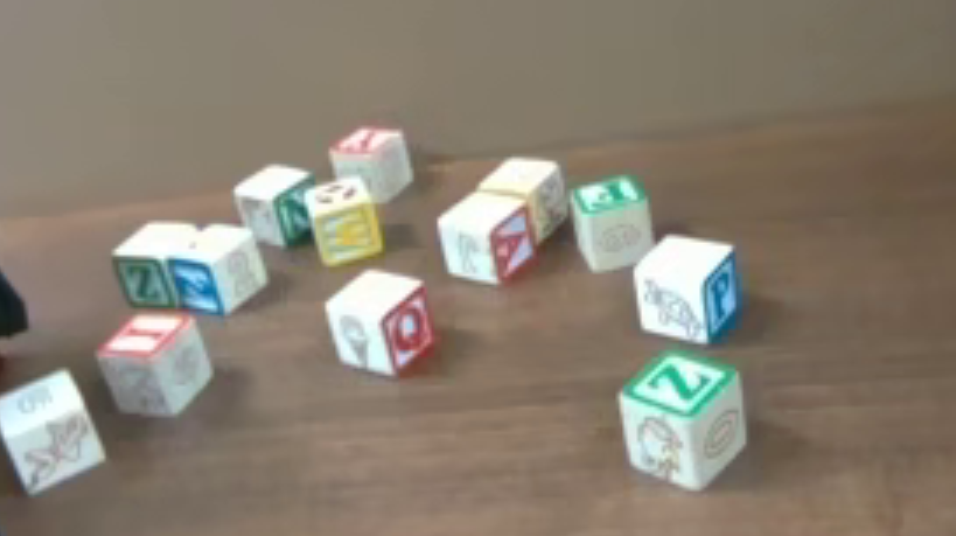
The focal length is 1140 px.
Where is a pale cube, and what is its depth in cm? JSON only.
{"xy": [376, 313], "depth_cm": 45.6}
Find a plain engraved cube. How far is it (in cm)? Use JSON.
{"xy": [681, 397], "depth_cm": 37.2}
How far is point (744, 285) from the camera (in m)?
0.484
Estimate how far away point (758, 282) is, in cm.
48.5
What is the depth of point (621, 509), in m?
0.374
